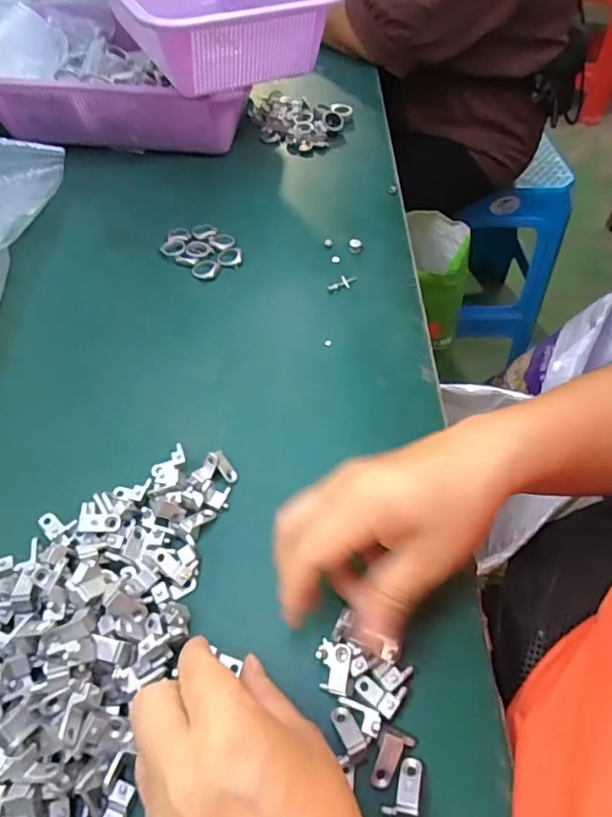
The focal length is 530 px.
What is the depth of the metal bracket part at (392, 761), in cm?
25.0
